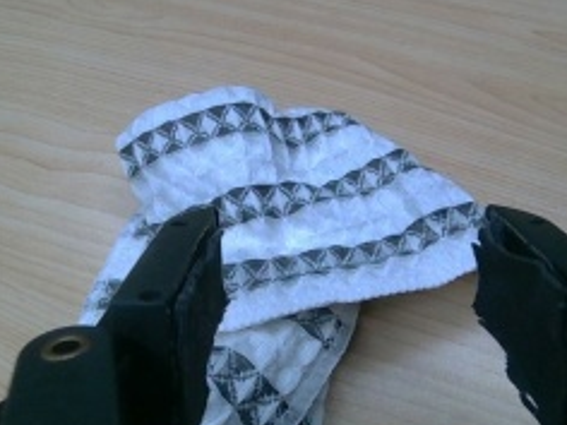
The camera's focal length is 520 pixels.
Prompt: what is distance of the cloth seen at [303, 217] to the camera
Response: 0.194m

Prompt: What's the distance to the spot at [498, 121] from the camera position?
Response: 0.248m

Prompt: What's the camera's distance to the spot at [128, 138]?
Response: 0.216m

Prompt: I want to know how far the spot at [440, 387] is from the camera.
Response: 0.176m

